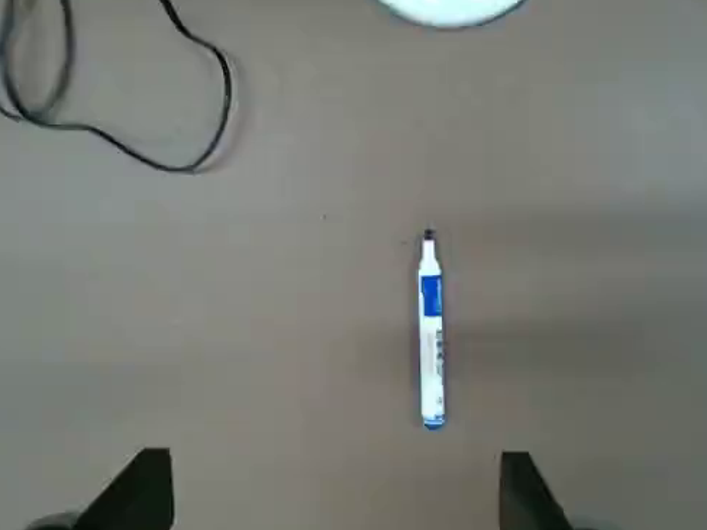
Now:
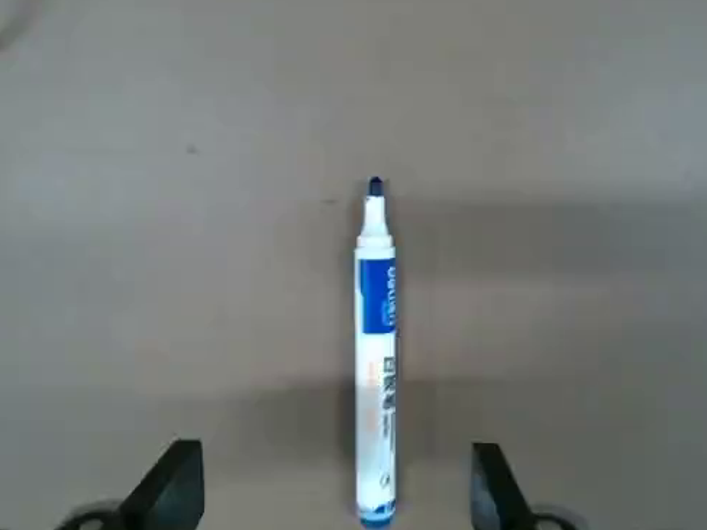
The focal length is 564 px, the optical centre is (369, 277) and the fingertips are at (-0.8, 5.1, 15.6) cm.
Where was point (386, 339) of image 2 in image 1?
[437, 320]
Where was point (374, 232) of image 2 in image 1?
[428, 260]
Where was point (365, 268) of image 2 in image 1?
[424, 280]
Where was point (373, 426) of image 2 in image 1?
[430, 369]
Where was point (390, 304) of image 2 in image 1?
[439, 300]
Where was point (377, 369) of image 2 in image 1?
[432, 337]
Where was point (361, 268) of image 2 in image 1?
[421, 280]
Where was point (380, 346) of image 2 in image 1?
[433, 324]
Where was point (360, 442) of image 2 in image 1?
[422, 378]
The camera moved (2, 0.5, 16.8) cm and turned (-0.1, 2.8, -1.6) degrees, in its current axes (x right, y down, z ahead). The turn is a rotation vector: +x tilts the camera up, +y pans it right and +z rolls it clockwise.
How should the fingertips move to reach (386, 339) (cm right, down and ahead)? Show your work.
Match in image 1: (437, 320)
Lens distortion: small
Without the rotation = (437, 320) rotated by (0.1, -2.8, 1.6) degrees = (408, 320)
Shift in x = 408 - 386 = 22 px
Pixels from centre = 408 - 369 = 39 px
Depth = (focal length * move right - pixels from centre * move ahead) / shift = (564 * 2 - 39 * 16.8) / 22 = (1128 - 655.2) / 22 = 472.8 / 22 = 21.5 cm
Right of the camera = (x - centre x) * depth / focal length = (386 - 369) * 21.5 / 564 = 0.6 cm
Down from the camera = (y - centre y) * depth / focal length = (339 - 277) * 21.5 / 564 = 2.4 cm
Offset = (right, down, depth) - fingertips = (0.6, 2.4, 21.5) - (-0.8, 5.1, 15.6) = (1.4, -2.7, 5.9) cm
Between the fingers? no
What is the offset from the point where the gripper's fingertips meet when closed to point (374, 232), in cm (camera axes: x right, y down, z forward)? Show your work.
Match in image 1: (428, 260)
Lens distortion: small
Without the rotation = (428, 260) rotated by (0.1, -2.8, 1.6) degrees = (401, 260)
Shift in y = 260 - 232 = 28 px
Pixels from centre = 260 - 277 = -17 px
Depth = (focal length * move down - pixels from centre * move ahead) / shift = (564 * 0.5 - (-17) * 16.8) / 28 = (282 - (-285.6)) / 28 = 567.6 / 28 = 20.3 cm
Right of the camera = (x - centre x) * depth / focal length = (374 - 369) * 20.3 / 564 = 0.2 cm
Down from the camera = (y - centre y) * depth / focal length = (232 - 277) * 20.3 / 564 = -1.6 cm
Offset = (right, down, depth) - fingertips = (0.2, -1.6, 20.3) - (-0.8, 5.1, 15.6) = (1.0, -6.7, 4.7) cm
Between the fingers? no
